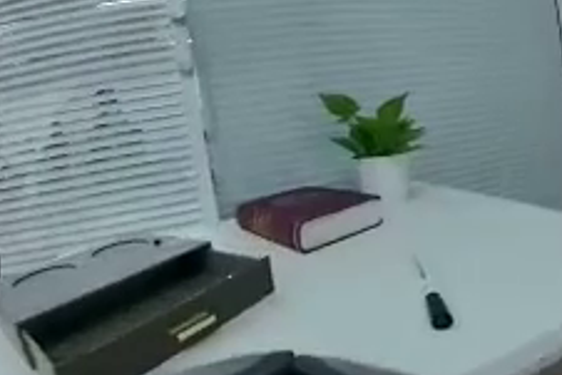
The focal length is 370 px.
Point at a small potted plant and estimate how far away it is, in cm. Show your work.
Location: (384, 137)
Opposite edges: (339, 146), (419, 146)
Apparent size = 419 - 339 = 80 px
True size ≈ 14.7 cm
Depth = focal length · true size / apparent size = 370 · 14.7 / 80 = 68.0 cm
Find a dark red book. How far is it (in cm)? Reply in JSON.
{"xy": [302, 219], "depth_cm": 51.5}
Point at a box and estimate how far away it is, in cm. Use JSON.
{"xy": [103, 319], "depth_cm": 33.0}
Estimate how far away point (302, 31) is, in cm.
79.4
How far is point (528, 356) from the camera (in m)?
0.25
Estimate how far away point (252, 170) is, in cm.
79.4
